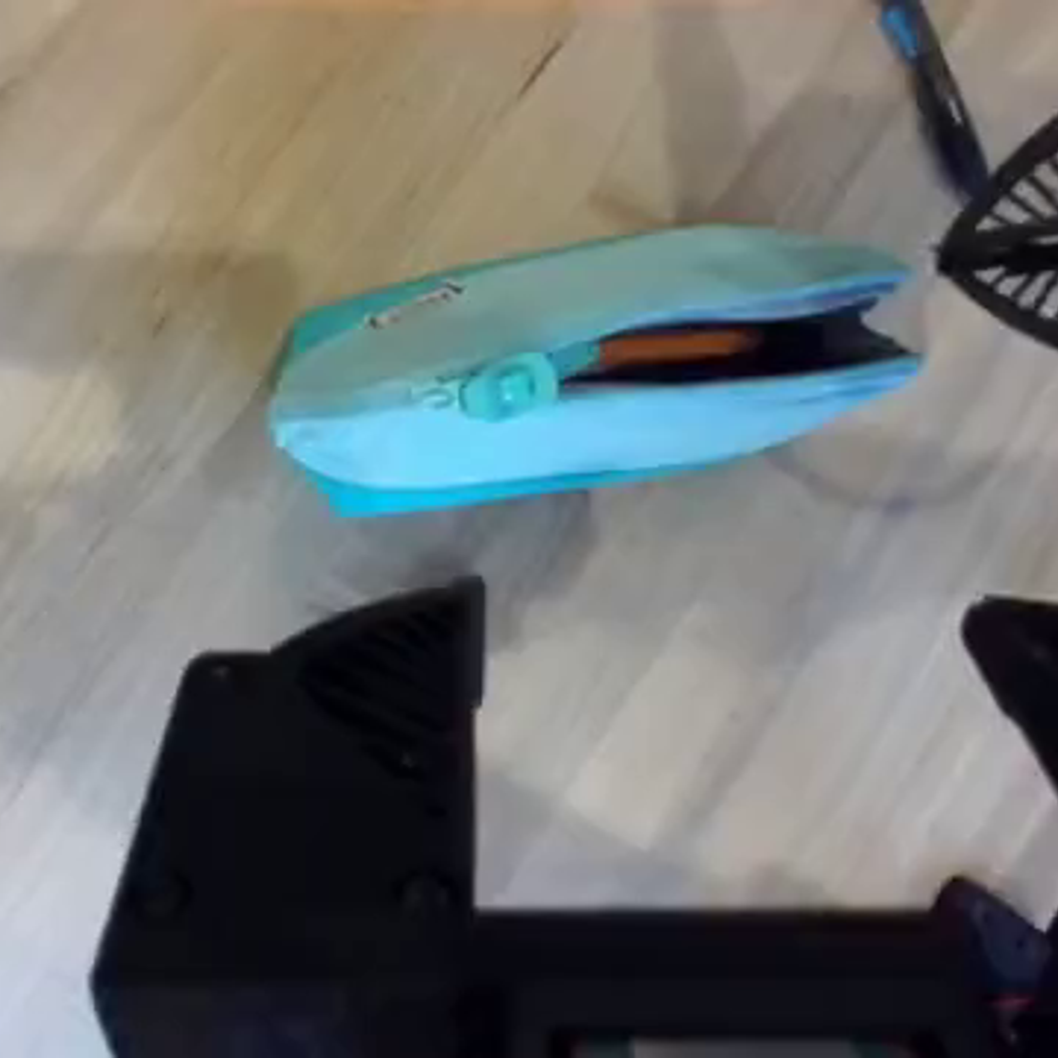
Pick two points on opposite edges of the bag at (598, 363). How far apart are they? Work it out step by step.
Actual size ≈ 22.2 cm
Edges: (272, 415), (859, 322)
Size in pixels = √((859 − 272)² + (415 − 322)²) = 594 px
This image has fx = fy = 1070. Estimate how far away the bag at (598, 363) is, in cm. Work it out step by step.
Depth = focal length × actual size / size in pixels = 1070 × 22.2 / 594 = 40.0 cm
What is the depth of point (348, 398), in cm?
33.2
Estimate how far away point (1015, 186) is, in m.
0.291
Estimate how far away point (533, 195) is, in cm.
41.8
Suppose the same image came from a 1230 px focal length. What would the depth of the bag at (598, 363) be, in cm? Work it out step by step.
Depth = focal length × actual size / size in pixels = 1230 × 22.2 / 594 = 46.0 cm
